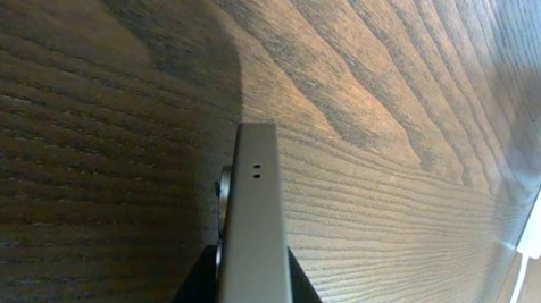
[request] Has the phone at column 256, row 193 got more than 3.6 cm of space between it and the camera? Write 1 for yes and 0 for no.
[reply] 1
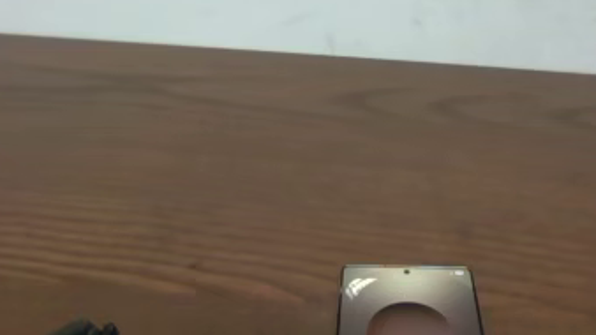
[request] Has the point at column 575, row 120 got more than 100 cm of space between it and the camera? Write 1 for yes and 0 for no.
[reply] 0
